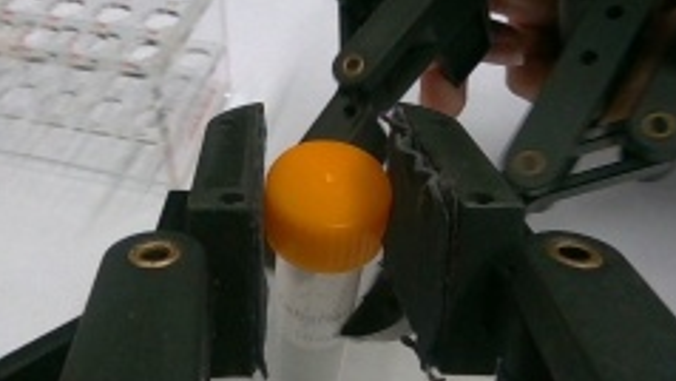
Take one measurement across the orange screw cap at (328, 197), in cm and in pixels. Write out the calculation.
Actual span ≈ 2.0 cm
Edges: (328, 143), (328, 271)
Span in pixels = 271 - 143 = 128 px
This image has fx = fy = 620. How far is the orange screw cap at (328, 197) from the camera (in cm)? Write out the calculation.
Depth = focal length * actual span / span in pixels = 620 * 2.0 / 128 = 9.7 cm
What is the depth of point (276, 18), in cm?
40.2
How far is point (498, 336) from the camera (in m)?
0.077
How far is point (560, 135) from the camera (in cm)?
11.3
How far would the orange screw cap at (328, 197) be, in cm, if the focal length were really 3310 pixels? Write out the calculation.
Depth = focal length * actual span / span in pixels = 3310 * 2.0 / 128 = 51.7 cm
